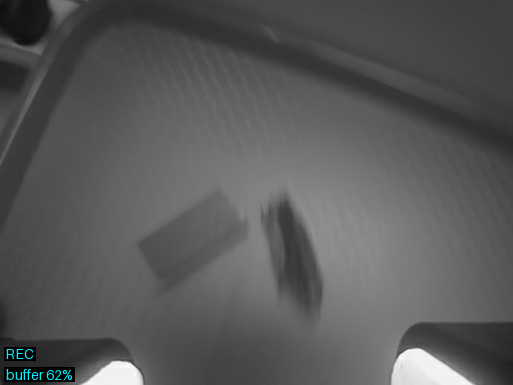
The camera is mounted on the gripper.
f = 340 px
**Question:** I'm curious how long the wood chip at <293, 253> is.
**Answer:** 2.7 inches.

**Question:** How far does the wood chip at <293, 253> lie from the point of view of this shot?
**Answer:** 7.7 inches.

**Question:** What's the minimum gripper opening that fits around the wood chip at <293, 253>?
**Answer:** 1.0 inches.

